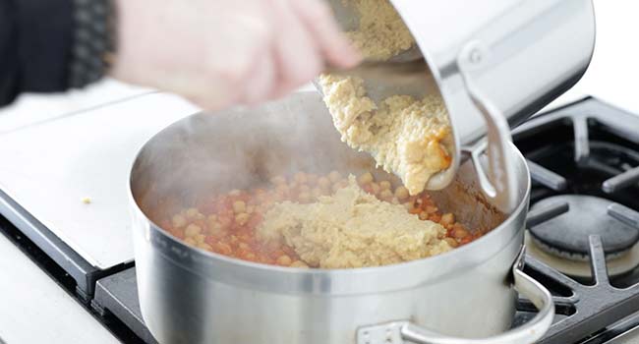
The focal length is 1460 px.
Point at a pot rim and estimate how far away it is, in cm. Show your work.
Pixel: (328, 276)
Endpoints: (137, 253), (520, 229)
Apparent span = √((520 - 137)² + (253 - 229)²) = 384 px
Real span ≈ 21.4 cm
Distance = focal length · real span / apparent span = 1460 · 21.4 / 384 = 81.4 cm
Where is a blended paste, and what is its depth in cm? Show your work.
Pixel: (351, 231)
Endpoints: (261, 225), (451, 247)
Apparent span = √((451 - 261)² + (247 - 225)²) = 191 px
Real span ≈ 12.6 cm
Distance = focal length · real span / apparent span = 1460 · 12.6 / 191 = 96.3 cm
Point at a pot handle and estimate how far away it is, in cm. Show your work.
Pixel: (494, 134)
Endpoints: (469, 43), (508, 212)
Apparent span = √((508 - 469)² + (212 - 43)²) = 173 px
Real span ≈ 9.7 cm
Distance = focal length · real span / apparent span = 1460 · 9.7 / 173 = 81.9 cm
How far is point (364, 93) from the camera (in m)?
0.937
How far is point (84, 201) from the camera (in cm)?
108.6
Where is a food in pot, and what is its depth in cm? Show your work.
Pixel: (302, 189)
Endpoints: (163, 221), (482, 233)
Apparent span = √((482 - 163)² + (233 - 221)²) = 319 px
Real span ≈ 22.2 cm
Distance = focal length · real span / apparent span = 1460 · 22.2 / 319 = 101.6 cm
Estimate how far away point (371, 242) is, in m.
0.929
